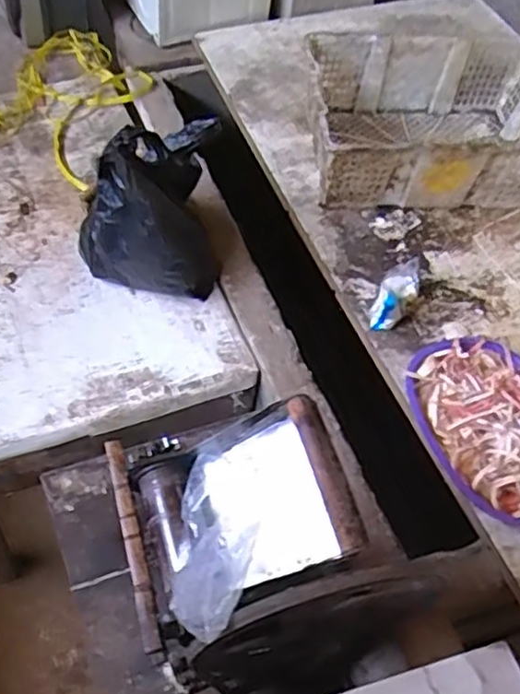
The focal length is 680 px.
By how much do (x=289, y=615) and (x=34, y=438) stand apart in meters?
0.543

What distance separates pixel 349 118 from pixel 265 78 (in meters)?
0.222

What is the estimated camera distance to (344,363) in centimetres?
121.7

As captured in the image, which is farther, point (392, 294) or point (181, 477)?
point (392, 294)

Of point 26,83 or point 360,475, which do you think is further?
point 26,83

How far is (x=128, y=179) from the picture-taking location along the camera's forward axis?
1.054m

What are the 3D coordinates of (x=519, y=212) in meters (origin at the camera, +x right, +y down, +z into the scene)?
(0.507, -0.263, 1.389)

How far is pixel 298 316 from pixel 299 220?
18.7cm

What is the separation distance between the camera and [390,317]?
45.19 inches

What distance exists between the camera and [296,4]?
1.722 meters

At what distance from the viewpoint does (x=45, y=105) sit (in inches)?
60.09

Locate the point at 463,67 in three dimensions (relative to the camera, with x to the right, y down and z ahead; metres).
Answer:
(0.424, -0.587, 1.488)

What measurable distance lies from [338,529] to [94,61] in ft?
4.684

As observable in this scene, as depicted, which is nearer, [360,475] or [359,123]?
[360,475]

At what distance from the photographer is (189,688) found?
816 mm

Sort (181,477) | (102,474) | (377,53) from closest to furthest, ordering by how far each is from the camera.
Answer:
1. (181,477)
2. (102,474)
3. (377,53)

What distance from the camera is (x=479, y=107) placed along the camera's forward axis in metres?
1.536

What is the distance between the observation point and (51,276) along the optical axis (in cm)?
120.9

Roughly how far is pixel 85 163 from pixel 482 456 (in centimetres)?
99.6

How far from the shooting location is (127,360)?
111.8 cm

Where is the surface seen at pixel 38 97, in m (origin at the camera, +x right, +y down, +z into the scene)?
(-0.518, -0.582, 1.560)

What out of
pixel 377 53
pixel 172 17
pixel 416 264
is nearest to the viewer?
pixel 416 264

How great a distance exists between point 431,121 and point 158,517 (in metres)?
1.198
